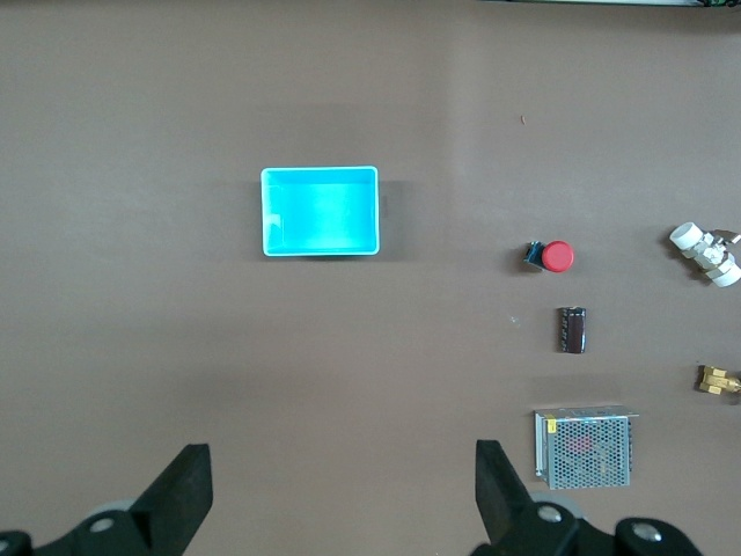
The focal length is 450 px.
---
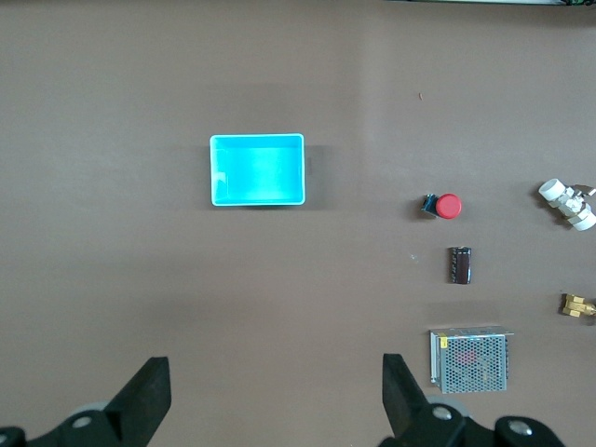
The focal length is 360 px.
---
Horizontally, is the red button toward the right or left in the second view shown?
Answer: right
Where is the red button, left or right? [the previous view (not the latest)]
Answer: right
